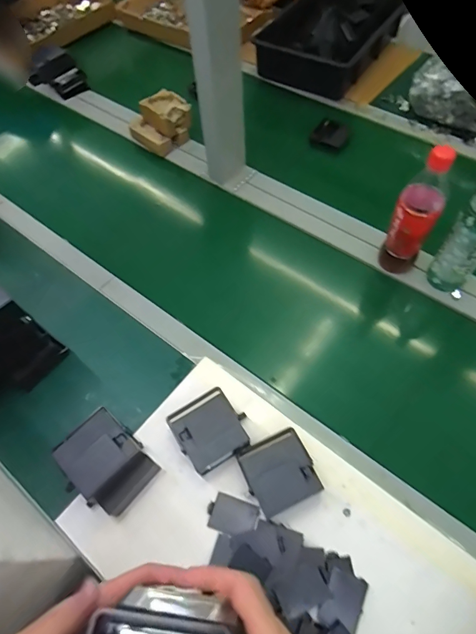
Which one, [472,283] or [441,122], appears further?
[441,122]

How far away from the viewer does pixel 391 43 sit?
41.75 inches

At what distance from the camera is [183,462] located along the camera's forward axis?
22.79 inches

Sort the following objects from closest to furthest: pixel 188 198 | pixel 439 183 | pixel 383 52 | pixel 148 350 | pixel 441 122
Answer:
pixel 439 183, pixel 148 350, pixel 441 122, pixel 383 52, pixel 188 198

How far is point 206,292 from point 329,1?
1133mm

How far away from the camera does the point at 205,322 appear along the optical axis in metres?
1.840

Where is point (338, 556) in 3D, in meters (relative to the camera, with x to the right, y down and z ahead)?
(0.126, 0.303, 0.500)

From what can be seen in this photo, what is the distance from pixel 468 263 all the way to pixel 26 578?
28.11 inches

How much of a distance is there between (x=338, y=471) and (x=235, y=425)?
15.6 cm

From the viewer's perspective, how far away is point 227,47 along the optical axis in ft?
2.115

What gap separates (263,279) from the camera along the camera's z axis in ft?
5.318

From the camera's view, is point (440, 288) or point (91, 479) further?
point (440, 288)

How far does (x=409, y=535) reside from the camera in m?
0.509

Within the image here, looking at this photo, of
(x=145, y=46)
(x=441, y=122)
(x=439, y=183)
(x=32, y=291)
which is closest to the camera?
(x=439, y=183)

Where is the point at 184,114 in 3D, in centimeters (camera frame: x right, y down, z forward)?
(-12.0, -45.5, 88.9)

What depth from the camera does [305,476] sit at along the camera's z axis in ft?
1.706

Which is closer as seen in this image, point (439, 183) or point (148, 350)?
point (439, 183)

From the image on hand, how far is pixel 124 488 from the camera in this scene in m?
0.532

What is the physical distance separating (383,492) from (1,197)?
93.4 cm

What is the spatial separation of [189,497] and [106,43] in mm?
1332

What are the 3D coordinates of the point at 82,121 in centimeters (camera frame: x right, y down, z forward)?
(-45.7, -57.5, 116.4)

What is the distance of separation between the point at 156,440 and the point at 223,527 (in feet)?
0.517

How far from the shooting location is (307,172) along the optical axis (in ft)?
2.963
